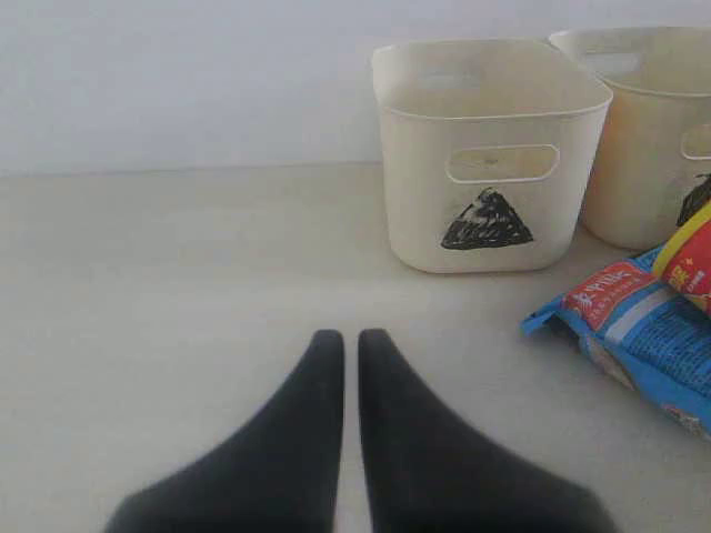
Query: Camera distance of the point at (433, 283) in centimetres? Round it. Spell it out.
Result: Forty-six centimetres.
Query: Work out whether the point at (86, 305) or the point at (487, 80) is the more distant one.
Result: The point at (487, 80).
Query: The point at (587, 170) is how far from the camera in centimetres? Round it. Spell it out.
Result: Forty-one centimetres.
